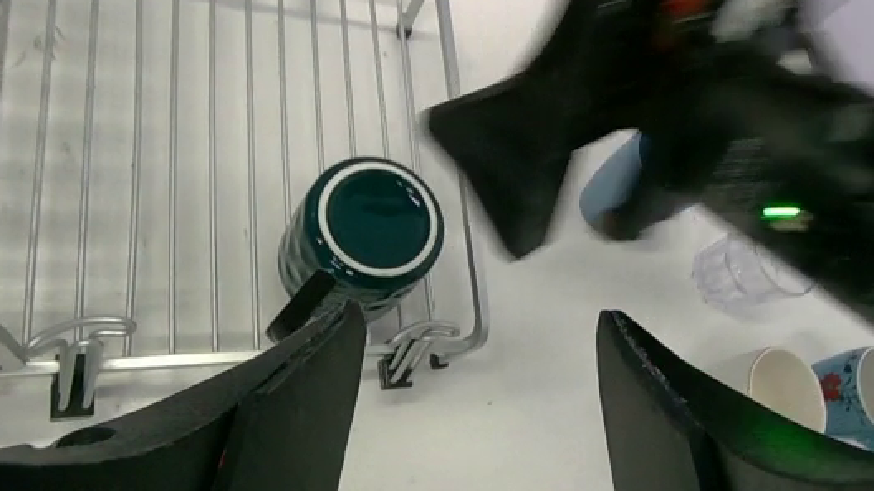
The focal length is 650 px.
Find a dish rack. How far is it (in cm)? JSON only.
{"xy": [177, 75], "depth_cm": 47.6}
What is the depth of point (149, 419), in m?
0.082
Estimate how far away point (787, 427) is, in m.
0.083
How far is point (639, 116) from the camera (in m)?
0.204
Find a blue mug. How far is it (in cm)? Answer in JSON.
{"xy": [868, 387], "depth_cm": 60.0}
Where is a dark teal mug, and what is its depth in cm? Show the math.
Pixel: (368, 222)
Edge pixels: (298, 207), (428, 272)
Size in pixels = √((428 - 298)² + (272 - 207)²) = 145 px
Actual size ≈ 8.0 cm
Distance = focal length × actual size / size in pixels = 650 × 8.0 / 145 = 35.9 cm
